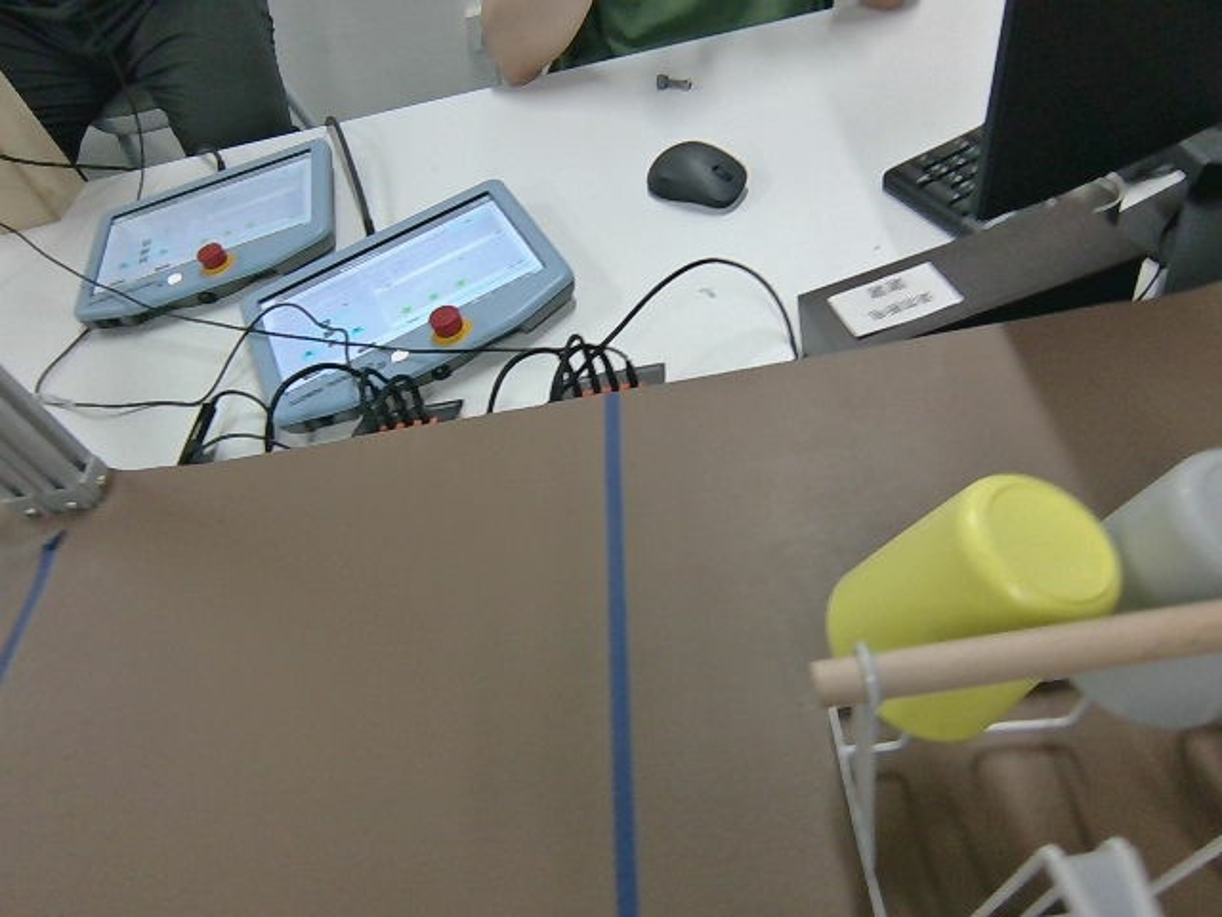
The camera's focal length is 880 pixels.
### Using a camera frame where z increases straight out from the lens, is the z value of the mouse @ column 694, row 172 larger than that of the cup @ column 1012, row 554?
Yes

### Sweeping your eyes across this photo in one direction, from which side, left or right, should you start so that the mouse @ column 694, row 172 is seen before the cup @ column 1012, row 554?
Left

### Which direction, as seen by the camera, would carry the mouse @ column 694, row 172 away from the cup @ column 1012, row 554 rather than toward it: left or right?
Left

